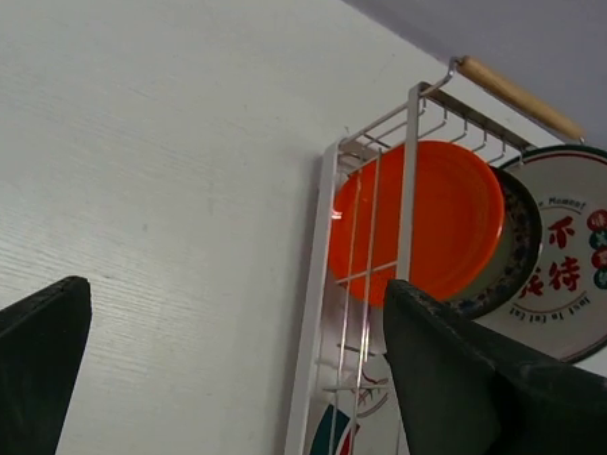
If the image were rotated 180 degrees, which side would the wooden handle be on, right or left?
left
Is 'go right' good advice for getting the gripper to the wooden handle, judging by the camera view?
yes
